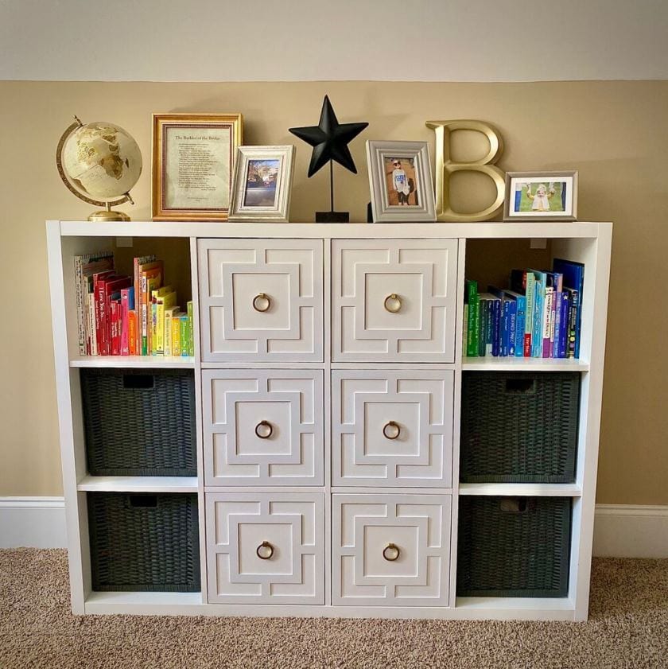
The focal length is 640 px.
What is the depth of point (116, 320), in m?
1.870
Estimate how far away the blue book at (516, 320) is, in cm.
184.3
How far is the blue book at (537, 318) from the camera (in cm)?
183.6
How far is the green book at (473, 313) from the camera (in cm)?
183.1
